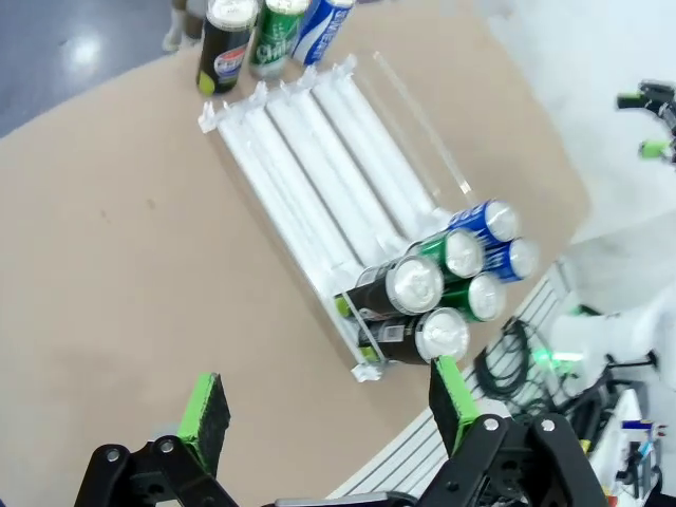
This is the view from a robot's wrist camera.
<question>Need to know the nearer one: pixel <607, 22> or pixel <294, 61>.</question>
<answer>pixel <294, 61></answer>
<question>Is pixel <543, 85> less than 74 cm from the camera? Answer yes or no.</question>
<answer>no</answer>
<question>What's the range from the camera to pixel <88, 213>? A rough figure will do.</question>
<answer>approx. 37 cm</answer>
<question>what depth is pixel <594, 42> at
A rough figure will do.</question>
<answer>approx. 121 cm</answer>
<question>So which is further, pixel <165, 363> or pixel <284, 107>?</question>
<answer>pixel <284, 107></answer>
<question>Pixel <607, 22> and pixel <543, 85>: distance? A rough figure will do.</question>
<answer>approx. 49 cm</answer>
